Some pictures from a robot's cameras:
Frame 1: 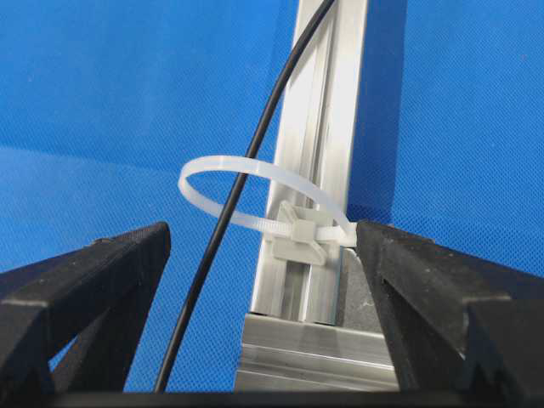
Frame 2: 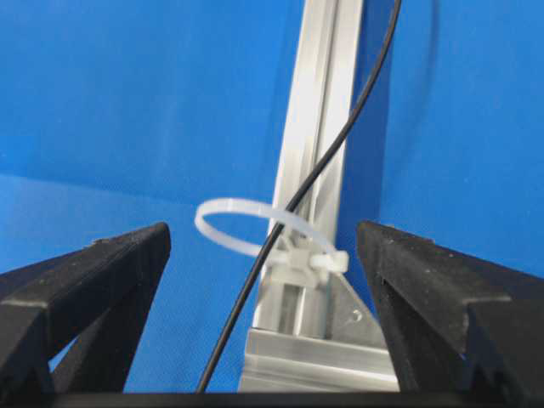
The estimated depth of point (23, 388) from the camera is 74mm.
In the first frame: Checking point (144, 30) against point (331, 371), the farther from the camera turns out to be point (144, 30).
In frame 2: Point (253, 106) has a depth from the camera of 292mm.
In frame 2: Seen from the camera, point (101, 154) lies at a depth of 281mm.
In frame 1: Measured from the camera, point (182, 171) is 167mm away.
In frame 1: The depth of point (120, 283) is 114mm.
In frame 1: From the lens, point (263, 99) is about 251mm away.
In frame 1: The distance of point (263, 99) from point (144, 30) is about 69mm.
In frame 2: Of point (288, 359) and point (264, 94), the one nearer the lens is point (288, 359).
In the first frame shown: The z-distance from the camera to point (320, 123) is 220mm.
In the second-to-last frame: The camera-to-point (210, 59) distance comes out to 259mm.
